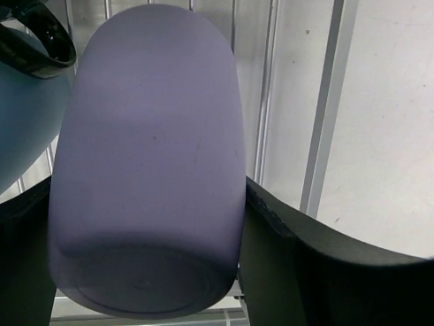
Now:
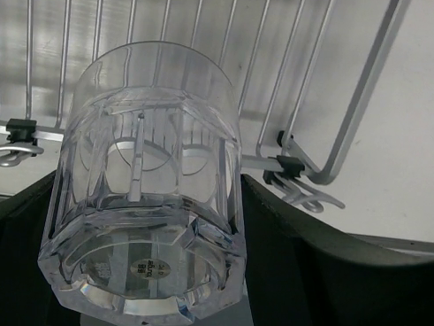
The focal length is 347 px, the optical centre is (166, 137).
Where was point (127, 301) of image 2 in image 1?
moved
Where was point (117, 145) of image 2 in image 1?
moved
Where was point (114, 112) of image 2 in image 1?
moved
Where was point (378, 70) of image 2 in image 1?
[314, 213]
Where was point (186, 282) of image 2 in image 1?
moved
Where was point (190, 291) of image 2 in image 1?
moved
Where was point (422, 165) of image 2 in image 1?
[418, 227]
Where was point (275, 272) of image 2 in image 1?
on the gripper
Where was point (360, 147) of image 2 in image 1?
[342, 223]
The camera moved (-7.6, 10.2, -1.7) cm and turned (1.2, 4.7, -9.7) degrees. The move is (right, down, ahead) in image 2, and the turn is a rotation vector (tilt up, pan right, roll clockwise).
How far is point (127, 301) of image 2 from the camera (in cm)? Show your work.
Match in image 1: it moved, so can't triangulate
Depth by eye ≈ 10.4 cm
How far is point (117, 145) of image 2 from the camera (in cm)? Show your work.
Match in image 1: it moved, so can't triangulate
Depth by eye ≈ 10.8 cm
